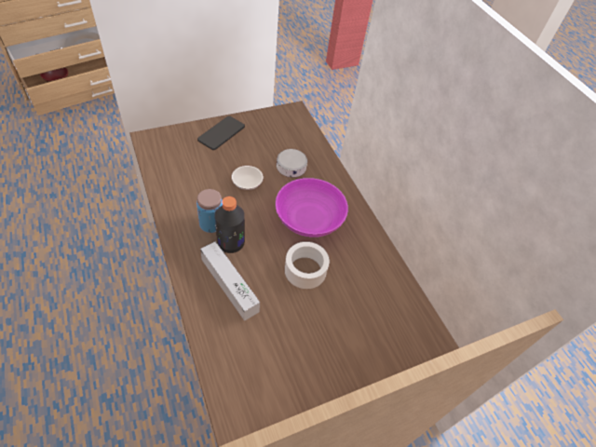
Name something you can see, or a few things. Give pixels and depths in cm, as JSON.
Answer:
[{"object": "bottle", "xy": [230, 226], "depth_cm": 102.2}, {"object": "box", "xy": [230, 280], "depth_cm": 100.5}, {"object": "bowl", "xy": [247, 177], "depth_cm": 125.9}, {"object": "can", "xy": [291, 163], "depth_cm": 126.4}]

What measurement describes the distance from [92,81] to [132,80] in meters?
1.082

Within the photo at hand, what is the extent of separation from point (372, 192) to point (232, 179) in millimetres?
614

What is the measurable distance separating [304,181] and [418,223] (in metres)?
0.427

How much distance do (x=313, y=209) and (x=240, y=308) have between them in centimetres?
35.6

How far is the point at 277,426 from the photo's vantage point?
59.4 centimetres

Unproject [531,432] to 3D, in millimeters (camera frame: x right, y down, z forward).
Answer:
(850, 761, 1658)

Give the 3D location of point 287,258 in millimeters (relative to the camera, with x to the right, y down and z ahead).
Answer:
(-25, 81, 1055)

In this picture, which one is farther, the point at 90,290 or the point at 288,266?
the point at 90,290

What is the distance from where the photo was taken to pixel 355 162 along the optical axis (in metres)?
1.710

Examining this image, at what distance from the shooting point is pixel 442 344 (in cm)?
101.1

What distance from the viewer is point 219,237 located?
107.2 cm

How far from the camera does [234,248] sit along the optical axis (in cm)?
109.2

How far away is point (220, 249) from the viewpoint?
1.054m

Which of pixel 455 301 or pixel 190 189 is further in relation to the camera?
pixel 455 301

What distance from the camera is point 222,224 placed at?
3.355 feet

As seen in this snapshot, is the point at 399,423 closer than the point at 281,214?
Yes

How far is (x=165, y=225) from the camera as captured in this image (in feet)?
3.735
